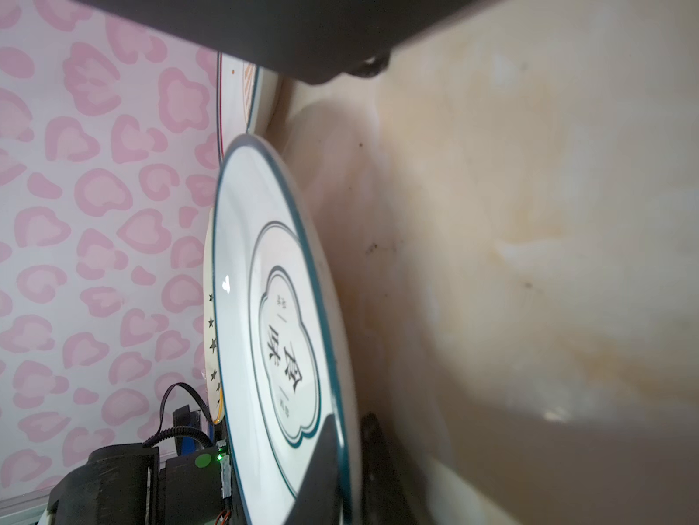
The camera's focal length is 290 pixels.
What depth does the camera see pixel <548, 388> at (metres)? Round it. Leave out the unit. 0.05
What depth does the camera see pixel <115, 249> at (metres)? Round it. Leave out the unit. 0.49
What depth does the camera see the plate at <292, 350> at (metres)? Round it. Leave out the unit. 0.14
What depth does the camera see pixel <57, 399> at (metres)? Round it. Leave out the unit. 0.50
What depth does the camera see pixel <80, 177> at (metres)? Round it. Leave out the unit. 0.45
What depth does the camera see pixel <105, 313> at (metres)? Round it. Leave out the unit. 0.51
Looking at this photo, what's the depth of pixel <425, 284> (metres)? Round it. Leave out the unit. 0.08
